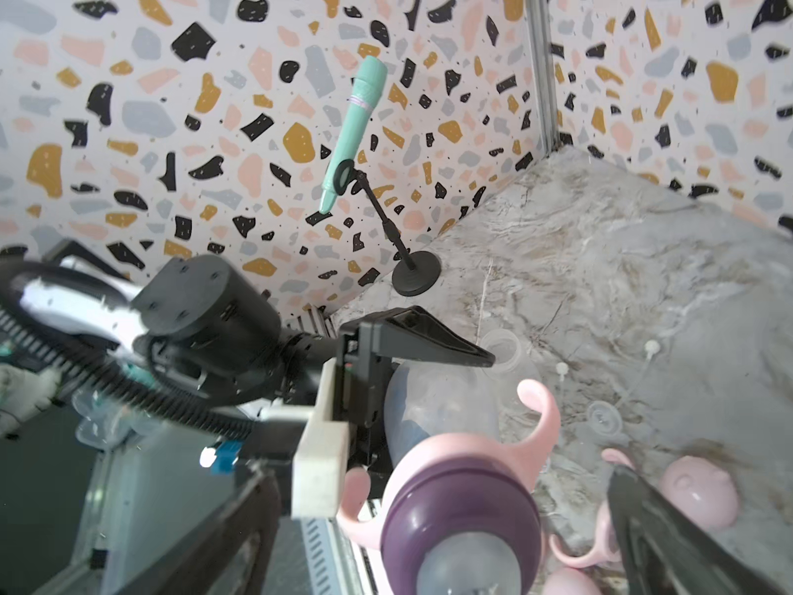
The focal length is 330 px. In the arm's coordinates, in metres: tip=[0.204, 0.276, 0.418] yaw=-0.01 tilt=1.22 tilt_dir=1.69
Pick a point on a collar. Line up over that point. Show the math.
Collar: at (458, 515)
Where the gripper would land: (475, 511)
Offset right in the image ≈ -0.006 m
Offset up in the image ≈ -0.001 m
Image right, in the arm's axes = (cos(yaw), sin(yaw)) = (cos(-0.01), sin(-0.01)) = (1.000, -0.010)
Image up, in the arm's axes = (-sin(yaw), cos(yaw)) = (0.010, 1.000)
Move = offset right × image right + offset up × image up = -0.006 × (1.000, -0.010) + (-0.001) × (0.010, 1.000) = (-0.006, -0.001) m
New position = tip + move = (0.204, 0.276) + (-0.006, -0.001) = (0.198, 0.275) m
Distance to move = √((-0.006)² + (-0.001)²) = 0.006 m
Lined up before moving (within 0.02 m)? 0.006 < 0.02, so yes
